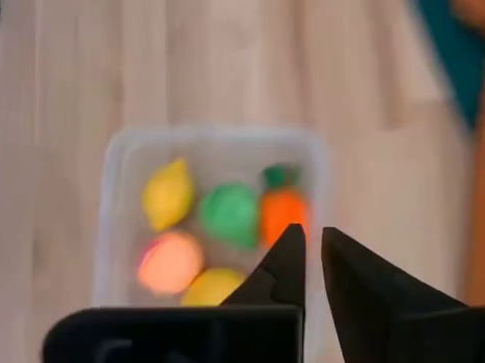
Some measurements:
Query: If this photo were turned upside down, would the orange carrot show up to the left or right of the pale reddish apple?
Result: left
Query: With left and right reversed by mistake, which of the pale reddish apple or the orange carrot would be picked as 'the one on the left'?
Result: the orange carrot
